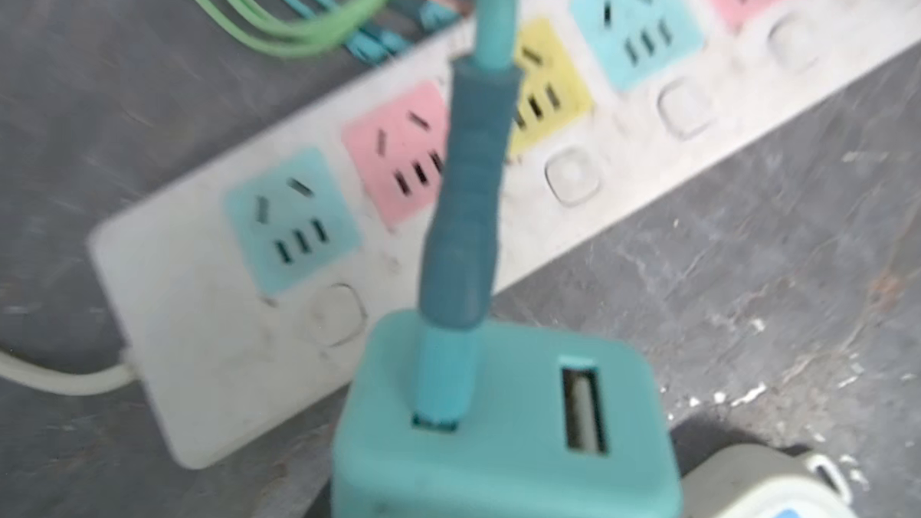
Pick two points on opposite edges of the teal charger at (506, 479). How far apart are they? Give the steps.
Real span ≈ 4.0 cm
Opposite edges: (333, 474), (680, 486)
Span in pixels = √((680 − 333)² + (486 − 474)²) = 347 px
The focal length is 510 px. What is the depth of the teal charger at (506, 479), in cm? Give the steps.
Distance from the camera = focal length × real span ÷ span in pixels = 510 × 4.0 ÷ 347 = 5.9 cm
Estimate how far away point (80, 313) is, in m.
0.19
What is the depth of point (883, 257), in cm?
18.6
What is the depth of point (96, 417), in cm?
18.4
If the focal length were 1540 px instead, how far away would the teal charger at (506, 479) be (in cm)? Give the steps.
Distance from the camera = focal length × real span ÷ span in pixels = 1540 × 4.0 ÷ 347 = 17.8 cm
